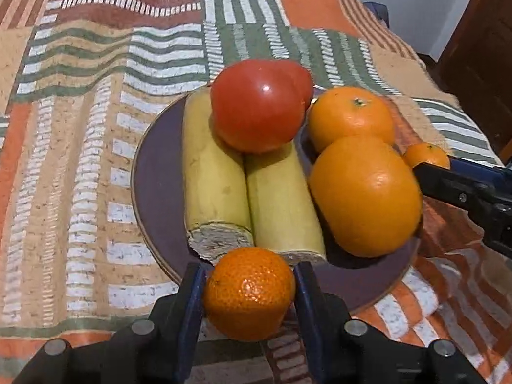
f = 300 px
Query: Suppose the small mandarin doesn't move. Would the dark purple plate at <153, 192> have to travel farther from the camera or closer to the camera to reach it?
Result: closer
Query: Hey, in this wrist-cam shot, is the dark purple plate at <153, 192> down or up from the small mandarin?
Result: up
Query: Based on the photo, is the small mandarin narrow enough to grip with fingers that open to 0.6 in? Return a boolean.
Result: false
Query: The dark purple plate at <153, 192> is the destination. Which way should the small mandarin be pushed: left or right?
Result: left
